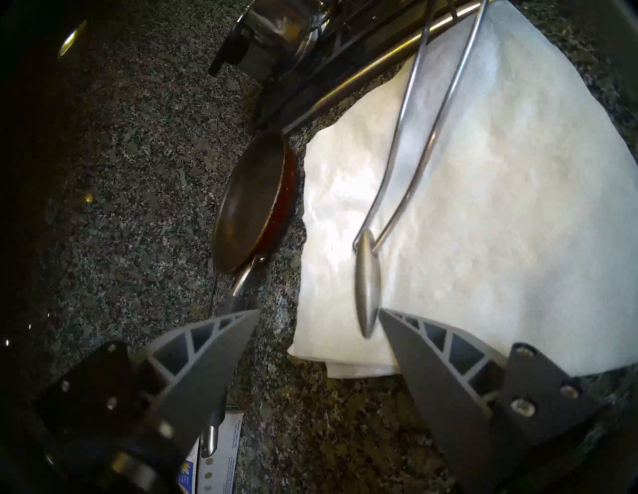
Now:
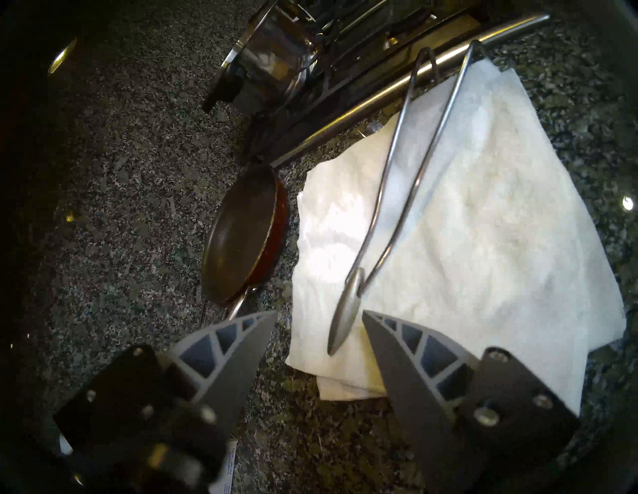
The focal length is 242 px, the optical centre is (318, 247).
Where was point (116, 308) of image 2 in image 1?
[127, 280]
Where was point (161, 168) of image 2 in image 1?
[170, 139]
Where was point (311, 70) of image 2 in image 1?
[323, 30]
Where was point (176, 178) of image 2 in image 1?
[186, 149]
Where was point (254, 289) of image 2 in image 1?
[262, 259]
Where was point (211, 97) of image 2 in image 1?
[216, 61]
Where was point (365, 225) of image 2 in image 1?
[376, 183]
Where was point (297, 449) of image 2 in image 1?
[301, 425]
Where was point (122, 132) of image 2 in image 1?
[131, 104]
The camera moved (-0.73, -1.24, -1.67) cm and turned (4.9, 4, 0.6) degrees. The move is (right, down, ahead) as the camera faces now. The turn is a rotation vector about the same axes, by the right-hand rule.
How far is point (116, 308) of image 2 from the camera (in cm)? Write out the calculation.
Match in image 1: (127, 280)
Lens distortion: too large to triangulate
Depth by eye ≈ 33.4 cm
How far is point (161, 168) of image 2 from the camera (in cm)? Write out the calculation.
Match in image 1: (170, 139)
Lens distortion: too large to triangulate
Depth by eye ≈ 41.4 cm
